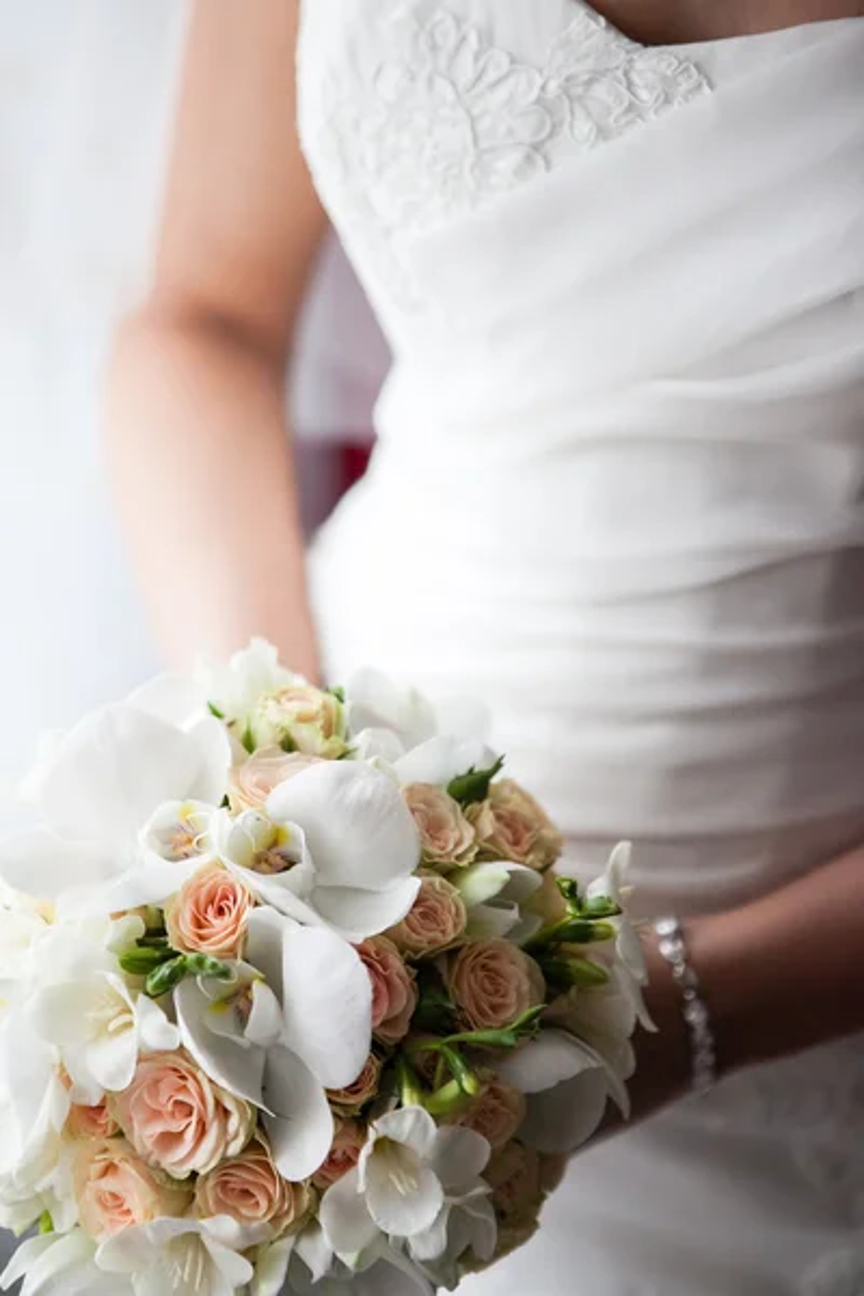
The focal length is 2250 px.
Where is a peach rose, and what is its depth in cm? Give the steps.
Pixel: (182, 1117)
Opposite edges: (130, 1087), (240, 1150)
Span in pixels = √((240 − 130)² + (1150 − 1087)²) = 127 px
Real span ≈ 3.7 cm
Depth = focal length × real span / span in pixels = 2250 × 3.7 / 127 = 65.6 cm
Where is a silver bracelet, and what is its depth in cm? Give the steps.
Pixel: (692, 1003)
Opposite edges: (668, 919), (711, 1087)
Span in pixels = √((711 − 668)² + (1087 − 919)²) = 173 px
Real span ≈ 6.8 cm
Depth = focal length × real span / span in pixels = 2250 × 6.8 / 173 = 88.4 cm
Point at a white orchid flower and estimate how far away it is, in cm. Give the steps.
Pixel: (284, 1033)
Opposite edges: (273, 910), (292, 1180)
Span in pixels = √((292 − 273)² + (1180 − 910)²) = 271 px
Real span ≈ 7.9 cm
Depth = focal length × real span / span in pixels = 2250 × 7.9 / 271 = 65.6 cm
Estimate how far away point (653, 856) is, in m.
0.97
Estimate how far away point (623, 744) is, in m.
0.96
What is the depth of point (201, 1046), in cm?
64.6
